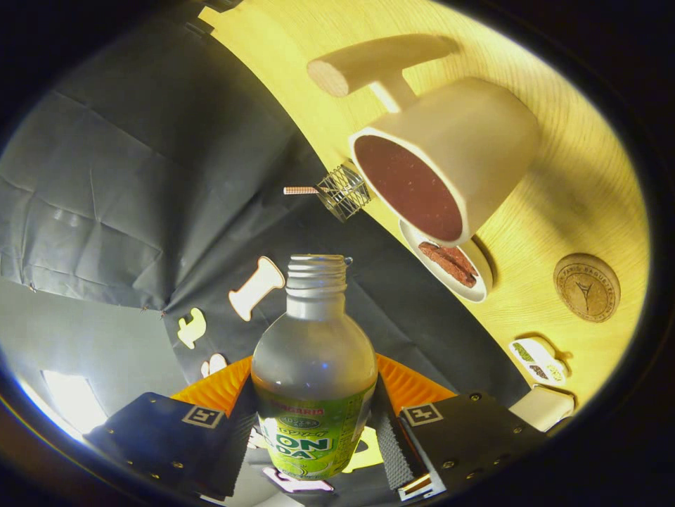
Estimate depth: the cloth-walled booth at pixel <139, 176>. A rough figure will do.
Around 566 mm.

Assess if point <290, 355> is at a larger distance from the camera than point <400, 341>.
no

Estimate, in the real 3D scene, the distance from point <254, 141> to the cloth-walled booth at pixel <139, 176>. A rough figure will do.
~466 mm

distance from camera to point <308, 197>? A rough figure will do.
881 mm.

Find the distance between point <254, 141> and the camera. A rough figure will do.
It's about 700 mm away.

